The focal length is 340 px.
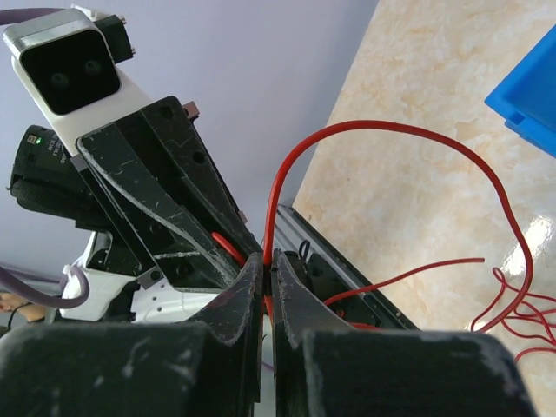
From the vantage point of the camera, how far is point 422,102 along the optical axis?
1.626ft

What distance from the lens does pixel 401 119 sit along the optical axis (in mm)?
527

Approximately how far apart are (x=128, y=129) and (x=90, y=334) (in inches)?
6.82

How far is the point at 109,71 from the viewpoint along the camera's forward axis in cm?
19.1

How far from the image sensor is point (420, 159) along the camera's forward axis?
0.477 meters

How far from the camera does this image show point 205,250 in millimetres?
155

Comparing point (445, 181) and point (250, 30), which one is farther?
point (250, 30)

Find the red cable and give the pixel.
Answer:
(280,178)

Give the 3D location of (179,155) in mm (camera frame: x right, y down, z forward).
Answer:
(-53, -30, 184)

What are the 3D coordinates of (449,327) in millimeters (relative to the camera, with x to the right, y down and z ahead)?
(196, 132, 386)

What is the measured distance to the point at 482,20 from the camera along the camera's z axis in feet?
1.438

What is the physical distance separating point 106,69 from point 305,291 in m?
0.172

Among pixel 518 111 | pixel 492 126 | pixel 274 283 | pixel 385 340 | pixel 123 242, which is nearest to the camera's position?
pixel 385 340

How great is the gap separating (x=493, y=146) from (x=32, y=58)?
431mm

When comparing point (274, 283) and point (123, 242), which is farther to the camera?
point (123, 242)

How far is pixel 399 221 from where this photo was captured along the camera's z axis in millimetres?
485

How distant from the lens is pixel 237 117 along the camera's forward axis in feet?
2.296

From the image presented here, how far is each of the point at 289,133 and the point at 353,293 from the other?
15.25 inches
